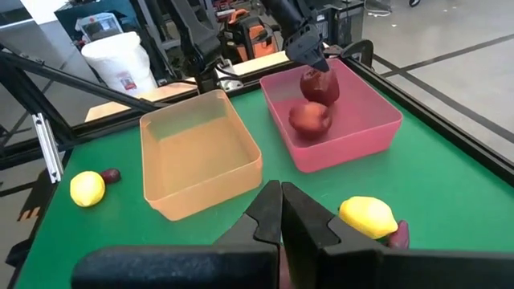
Question: Find the true width of the red apple at (309, 115). Measure in cm.
Answer: 7.0

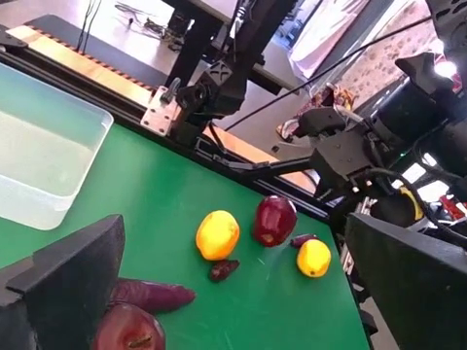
Question: Find the true width of the red fruit at (276, 214). Measure in cm.
Answer: 6.5

